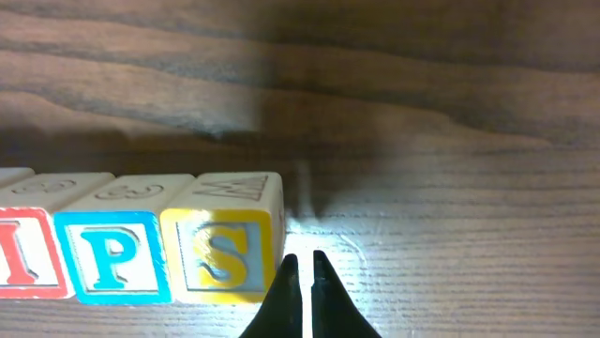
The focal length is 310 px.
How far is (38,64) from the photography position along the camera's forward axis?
0.100 meters

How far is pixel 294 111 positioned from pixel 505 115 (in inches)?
2.68

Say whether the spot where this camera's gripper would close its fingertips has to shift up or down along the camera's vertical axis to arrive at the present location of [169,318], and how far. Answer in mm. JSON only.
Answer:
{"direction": "down", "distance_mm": 29}

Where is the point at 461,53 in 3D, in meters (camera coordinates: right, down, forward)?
(0.051, -0.035, 0.093)

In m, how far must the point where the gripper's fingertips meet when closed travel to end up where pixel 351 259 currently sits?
0.029

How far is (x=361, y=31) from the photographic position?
9.2cm

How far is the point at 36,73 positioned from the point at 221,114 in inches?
2.51

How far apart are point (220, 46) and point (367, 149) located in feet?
0.191

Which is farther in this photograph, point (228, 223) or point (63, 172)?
point (63, 172)

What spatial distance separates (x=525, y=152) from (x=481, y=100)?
0.024m

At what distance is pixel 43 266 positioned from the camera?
0.086 metres

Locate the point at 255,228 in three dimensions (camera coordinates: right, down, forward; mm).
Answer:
(-11, 16, 80)

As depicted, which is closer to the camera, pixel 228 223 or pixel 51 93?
pixel 228 223

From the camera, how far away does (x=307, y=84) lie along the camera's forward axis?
9.8 cm

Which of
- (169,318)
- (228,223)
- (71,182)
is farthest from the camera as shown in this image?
(169,318)

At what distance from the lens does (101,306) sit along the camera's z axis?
0.419 ft

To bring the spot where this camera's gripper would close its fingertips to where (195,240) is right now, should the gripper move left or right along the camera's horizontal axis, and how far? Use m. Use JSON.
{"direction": "left", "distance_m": 0.027}

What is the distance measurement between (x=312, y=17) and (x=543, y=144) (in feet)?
0.281

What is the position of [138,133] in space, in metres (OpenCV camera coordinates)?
(-0.055, -0.012, 0.105)

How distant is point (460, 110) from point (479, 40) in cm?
2.1

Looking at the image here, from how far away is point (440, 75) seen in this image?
0.311 feet

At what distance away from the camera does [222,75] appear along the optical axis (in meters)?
0.098

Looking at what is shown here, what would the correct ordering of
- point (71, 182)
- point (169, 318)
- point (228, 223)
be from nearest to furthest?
point (228, 223) < point (71, 182) < point (169, 318)

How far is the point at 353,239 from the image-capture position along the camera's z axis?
0.370 feet

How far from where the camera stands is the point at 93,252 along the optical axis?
84 millimetres

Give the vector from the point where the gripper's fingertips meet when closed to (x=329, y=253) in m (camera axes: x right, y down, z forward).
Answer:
(0.013, -0.003, 0.020)

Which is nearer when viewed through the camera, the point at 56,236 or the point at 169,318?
the point at 56,236
